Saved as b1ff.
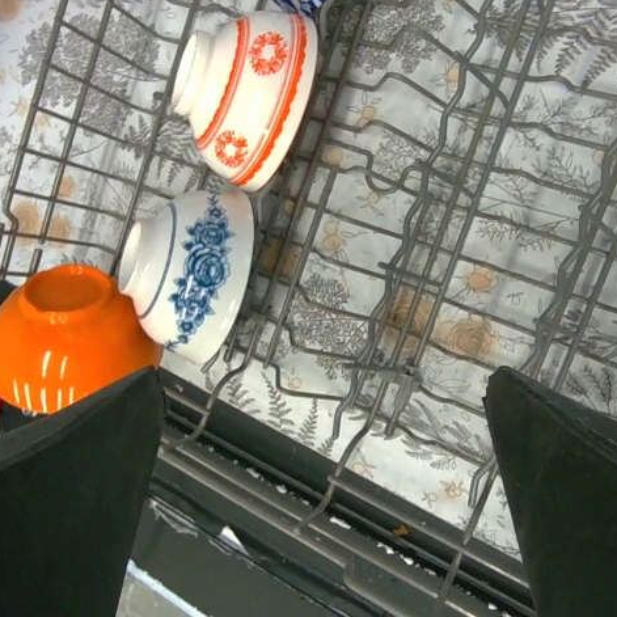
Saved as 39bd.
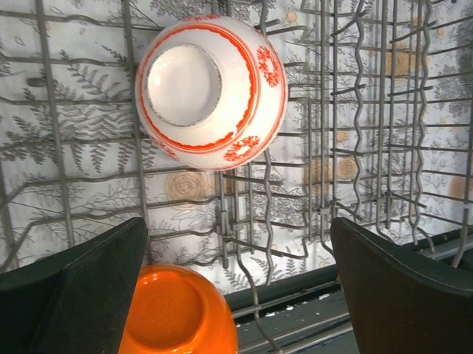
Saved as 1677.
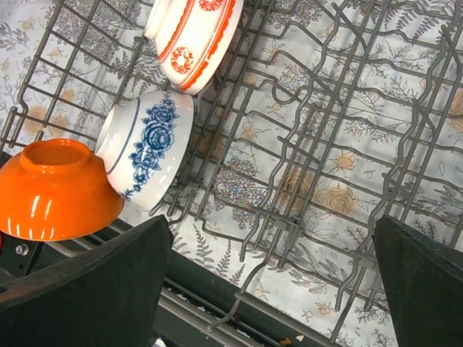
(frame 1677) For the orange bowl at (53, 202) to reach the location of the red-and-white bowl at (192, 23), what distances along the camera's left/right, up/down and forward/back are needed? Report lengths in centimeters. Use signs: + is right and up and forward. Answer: (12.0, 14.8, -0.8)
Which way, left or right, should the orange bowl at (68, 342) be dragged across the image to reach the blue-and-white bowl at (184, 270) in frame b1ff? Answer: right
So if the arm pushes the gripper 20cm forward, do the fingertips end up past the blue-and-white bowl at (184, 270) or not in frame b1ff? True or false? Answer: True
